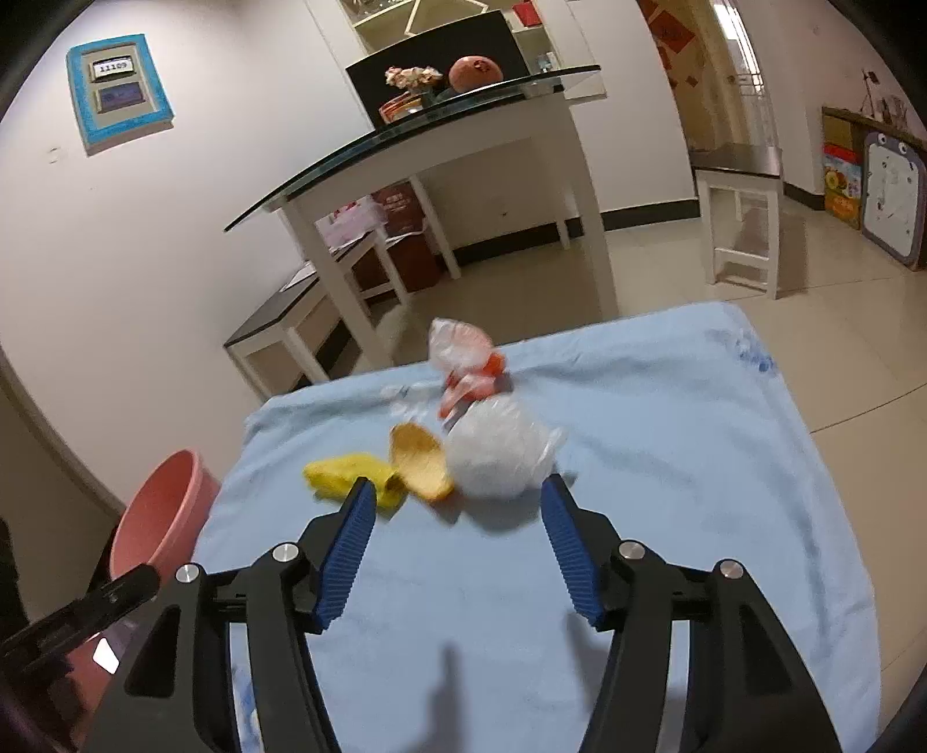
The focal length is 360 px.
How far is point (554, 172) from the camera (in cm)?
149.2
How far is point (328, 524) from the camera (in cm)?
8.7
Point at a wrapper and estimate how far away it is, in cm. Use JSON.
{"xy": [464, 362], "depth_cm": 26.1}
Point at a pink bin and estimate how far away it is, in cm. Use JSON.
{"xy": [165, 516], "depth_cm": 37.3}
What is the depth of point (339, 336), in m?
1.673
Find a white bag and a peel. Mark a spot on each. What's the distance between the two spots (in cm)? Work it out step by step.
White bag: pixel (499, 458), depth ≈ 18.2 cm
Peel: pixel (420, 461), depth ≈ 24.3 cm
Gap in the image plane ≈ 4.9 cm
Depth gap = 24.3 - 18.2 = 6.1 cm
Total distance = √(gap in the image plane² + depth gap²) = √(4.9² + 6.1²) = 7.8 cm
